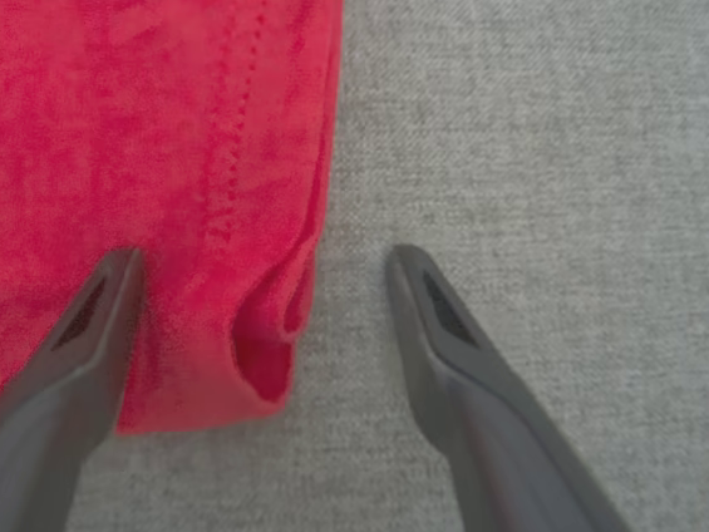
(1) Estimate the distance between the camera and the surface at (139, 106). Report lengths in centimetres.
Solution: 10.2
(2) In this picture, how far from the camera is the surface at (613, 295) in centimetres?
Solution: 11.3
(3) Checking: how far is the surface at (208, 444) from my camera right now in centimetres?
Solution: 9.7
(4) Can you measure the surface at (236, 106) to the surface at (613, 295) in centimetres?
Solution: 7.4
